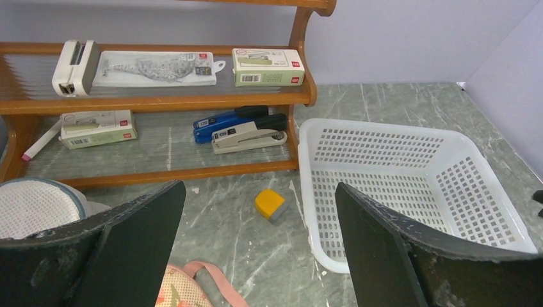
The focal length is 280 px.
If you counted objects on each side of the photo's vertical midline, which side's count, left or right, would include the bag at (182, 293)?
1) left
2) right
1
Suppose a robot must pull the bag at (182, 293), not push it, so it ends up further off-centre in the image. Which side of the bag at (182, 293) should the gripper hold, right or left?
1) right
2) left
2
